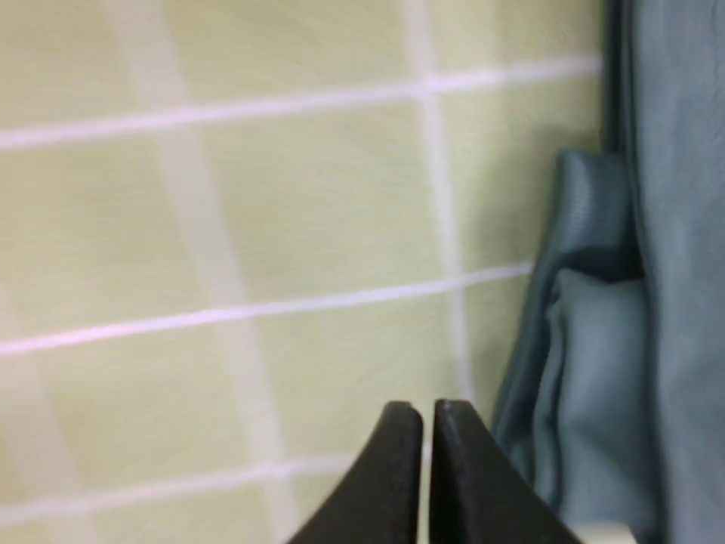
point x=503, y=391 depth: 6.3 inches.
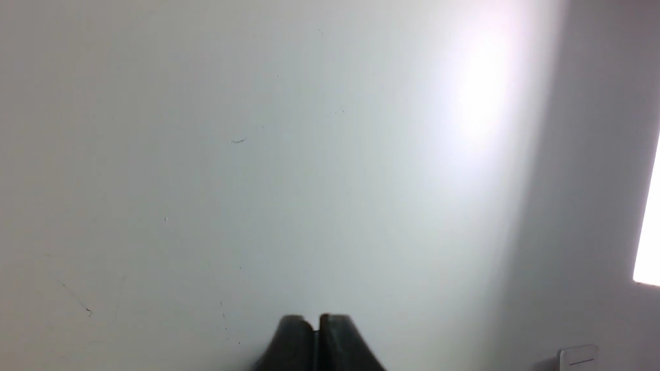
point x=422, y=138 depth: 43.2 inches.
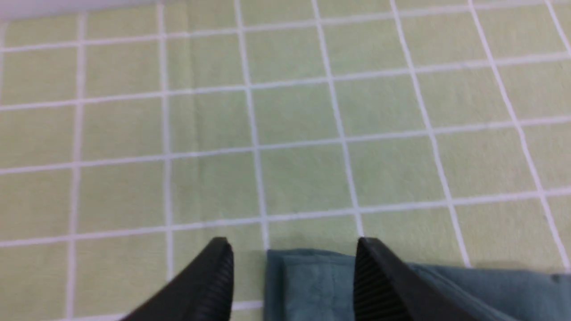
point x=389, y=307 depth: 3.4 inches.
